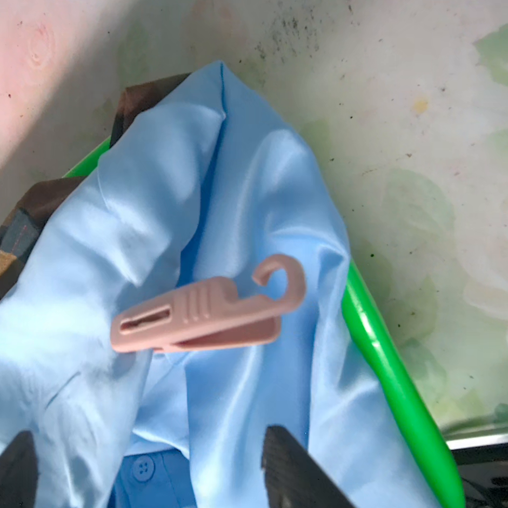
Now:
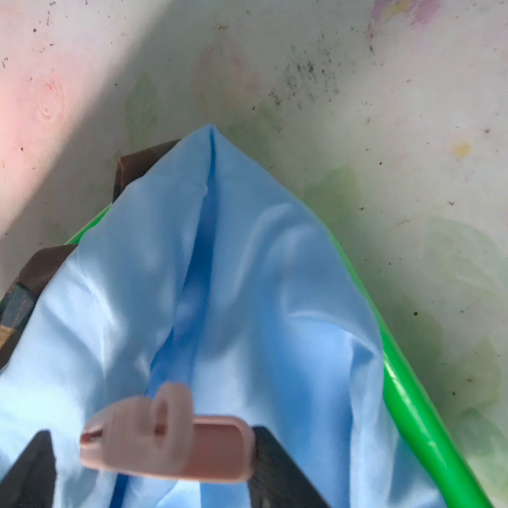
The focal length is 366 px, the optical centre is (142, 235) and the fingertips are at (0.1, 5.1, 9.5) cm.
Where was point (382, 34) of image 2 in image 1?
out of view
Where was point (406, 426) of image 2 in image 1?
[356, 331]
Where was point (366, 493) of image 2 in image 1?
[324, 374]
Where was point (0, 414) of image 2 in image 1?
[11, 331]
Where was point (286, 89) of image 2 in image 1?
[271, 43]
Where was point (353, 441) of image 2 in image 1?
[317, 333]
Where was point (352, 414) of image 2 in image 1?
[318, 312]
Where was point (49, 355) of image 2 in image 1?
[65, 271]
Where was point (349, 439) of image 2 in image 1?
[314, 334]
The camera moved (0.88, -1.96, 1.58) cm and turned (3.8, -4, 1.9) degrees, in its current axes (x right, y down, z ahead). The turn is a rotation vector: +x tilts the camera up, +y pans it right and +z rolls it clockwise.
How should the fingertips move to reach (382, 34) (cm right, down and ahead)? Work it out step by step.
Match in image 1: out of view, so can't triangulate
Depth ≈ 18.2 cm
Right of the camera ≈ 12.0 cm
Down from the camera ≈ -9.4 cm
Offset = (right, down, depth) - fingertips = (12.0, -9.4, 18.2) - (0.1, 5.1, 9.5) = (11.9, -14.5, 8.7) cm
Between the fingers? no
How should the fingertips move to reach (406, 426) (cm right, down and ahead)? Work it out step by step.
Match in image 1: (356, 331)
Lens distortion: small
Without the rotation = (356, 331) rotated by (-3.8, 4, -1.9) degrees = (400, 354)
Disparity in y = 354 - 426 = -72 px
Pixels from centre = 354 - 235 = 119 px
Depth = (focal length * move down - pixels from centre * move ahead) / disparity = (366 * (-1.96) - 119 * 1.58) / (-72) = (-717.36 - 188.02) / (-72) = -905.38 / (-72) = 12.6 cm
Right of the camera ≈ 9.1 cm
Down from the camera ≈ 6.1 cm
Offset = (right, down, depth) - fingertips = (9.1, 6.1, 12.6) - (0.1, 5.1, 9.5) = (9.0, 1.0, 3.1) cm
Between the fingers? no
